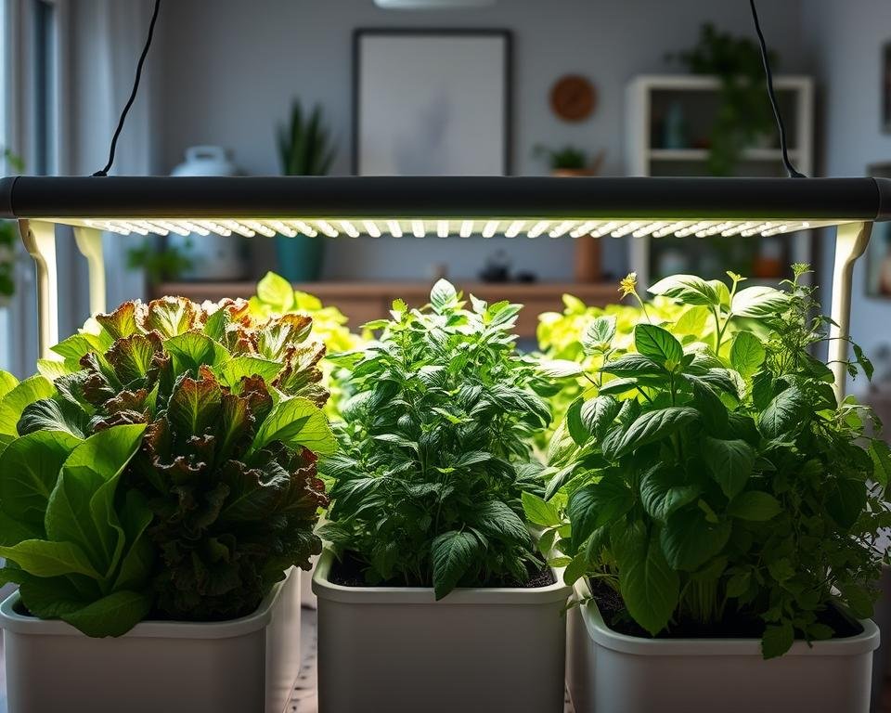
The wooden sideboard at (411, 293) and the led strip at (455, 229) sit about two hundred eighty-four centimetres from each other.
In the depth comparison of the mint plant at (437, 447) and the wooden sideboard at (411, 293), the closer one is the mint plant.
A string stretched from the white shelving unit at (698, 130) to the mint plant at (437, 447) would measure three hundred forty-one centimetres.
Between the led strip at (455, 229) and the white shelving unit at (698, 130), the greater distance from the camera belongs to the white shelving unit.
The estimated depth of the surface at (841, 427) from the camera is one hundred seven centimetres.
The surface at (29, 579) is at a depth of one hundred four centimetres.
